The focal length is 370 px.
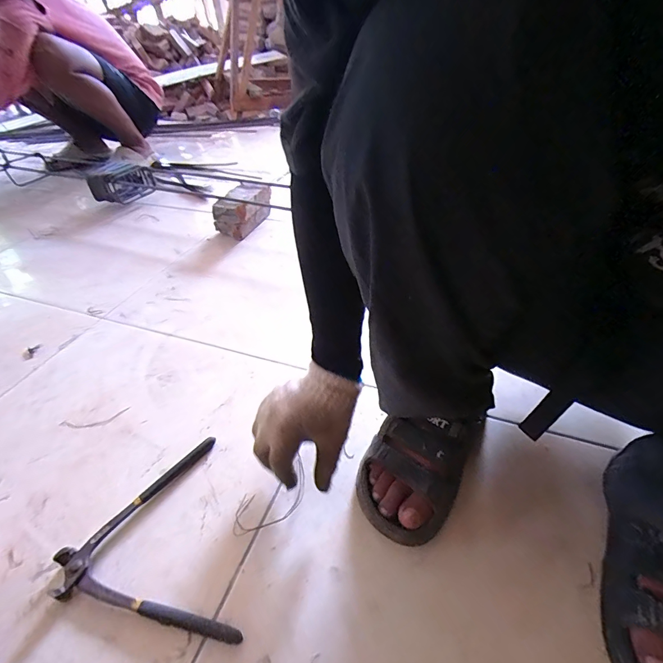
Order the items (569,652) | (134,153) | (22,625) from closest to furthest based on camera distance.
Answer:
(569,652)
(22,625)
(134,153)

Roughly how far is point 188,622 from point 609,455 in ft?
1.733

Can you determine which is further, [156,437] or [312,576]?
[156,437]

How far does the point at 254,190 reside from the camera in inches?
39.94

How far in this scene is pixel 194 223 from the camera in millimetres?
1066

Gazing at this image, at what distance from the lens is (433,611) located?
366 mm

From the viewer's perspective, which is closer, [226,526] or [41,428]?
[226,526]

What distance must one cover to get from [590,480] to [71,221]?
1334mm

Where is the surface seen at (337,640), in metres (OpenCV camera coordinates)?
(0.005, 0.294, 0.352)

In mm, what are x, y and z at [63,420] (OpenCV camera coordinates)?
(-408, 135, 563)

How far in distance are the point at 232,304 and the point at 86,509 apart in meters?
0.433

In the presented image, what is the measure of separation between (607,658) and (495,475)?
0.577 ft

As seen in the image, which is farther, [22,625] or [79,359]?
[79,359]

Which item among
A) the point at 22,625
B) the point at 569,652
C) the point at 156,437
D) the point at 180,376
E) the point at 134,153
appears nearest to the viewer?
the point at 569,652

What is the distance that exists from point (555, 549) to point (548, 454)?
0.123m

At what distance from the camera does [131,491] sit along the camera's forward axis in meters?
0.474

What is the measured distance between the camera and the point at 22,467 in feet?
1.663

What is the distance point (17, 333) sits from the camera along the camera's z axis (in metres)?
0.706

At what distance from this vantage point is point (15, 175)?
4.109ft

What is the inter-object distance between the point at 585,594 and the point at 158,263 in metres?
0.947

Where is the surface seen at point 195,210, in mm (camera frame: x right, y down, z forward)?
(-415, -367, 1126)

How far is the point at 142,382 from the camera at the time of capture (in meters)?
0.616

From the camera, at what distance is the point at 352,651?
34.6 cm
